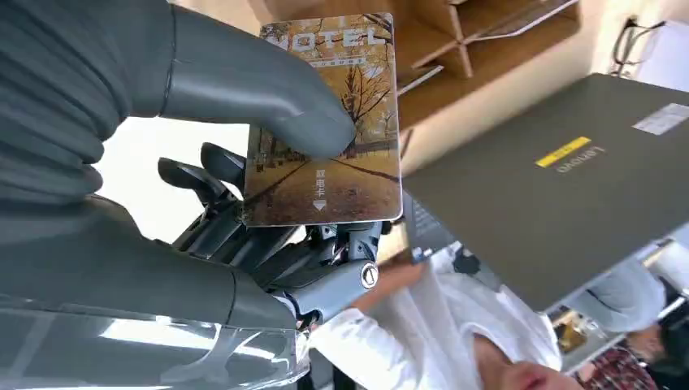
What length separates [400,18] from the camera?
26.5 cm

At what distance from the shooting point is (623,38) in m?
0.521

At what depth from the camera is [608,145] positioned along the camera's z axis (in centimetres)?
41.5

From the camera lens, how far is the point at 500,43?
0.859 ft

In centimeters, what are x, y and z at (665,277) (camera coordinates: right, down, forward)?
(244.8, 61.0, 266.0)

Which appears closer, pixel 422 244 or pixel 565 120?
pixel 565 120

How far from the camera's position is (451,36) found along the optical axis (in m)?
0.236

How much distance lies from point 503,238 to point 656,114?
27.1 cm

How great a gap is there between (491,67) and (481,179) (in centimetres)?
21.5

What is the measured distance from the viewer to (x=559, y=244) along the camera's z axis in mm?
340

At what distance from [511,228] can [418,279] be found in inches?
14.36

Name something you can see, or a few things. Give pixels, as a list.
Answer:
- hotel card (357, 180)

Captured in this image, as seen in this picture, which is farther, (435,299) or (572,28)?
(435,299)

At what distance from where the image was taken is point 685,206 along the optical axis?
327 millimetres

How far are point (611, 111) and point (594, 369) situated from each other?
2.985 meters

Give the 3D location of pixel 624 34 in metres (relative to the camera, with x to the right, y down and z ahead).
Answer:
(0.414, -0.242, 0.515)

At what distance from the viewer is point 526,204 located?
390 millimetres

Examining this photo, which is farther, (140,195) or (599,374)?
(599,374)
